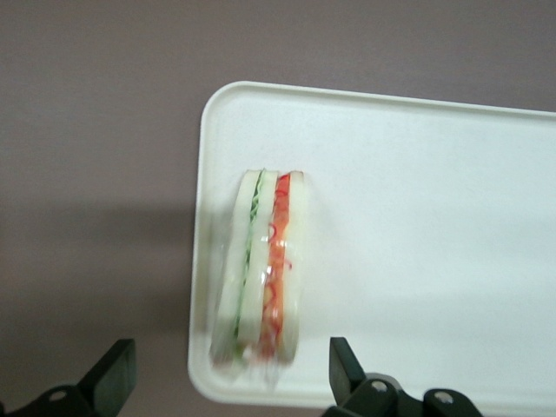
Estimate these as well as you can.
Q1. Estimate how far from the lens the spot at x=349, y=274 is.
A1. Depth: 29.6 cm.

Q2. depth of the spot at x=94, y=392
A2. I'd say 10.8 cm.

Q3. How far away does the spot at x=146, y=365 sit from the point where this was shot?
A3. It's 29.5 cm away.

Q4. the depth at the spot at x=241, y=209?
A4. The depth is 24.6 cm.

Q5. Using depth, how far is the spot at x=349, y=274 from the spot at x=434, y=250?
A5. roughly 7.9 cm

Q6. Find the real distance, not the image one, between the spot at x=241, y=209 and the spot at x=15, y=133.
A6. It's about 19.7 cm.

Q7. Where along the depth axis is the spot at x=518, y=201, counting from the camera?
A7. Roughly 29.8 cm.

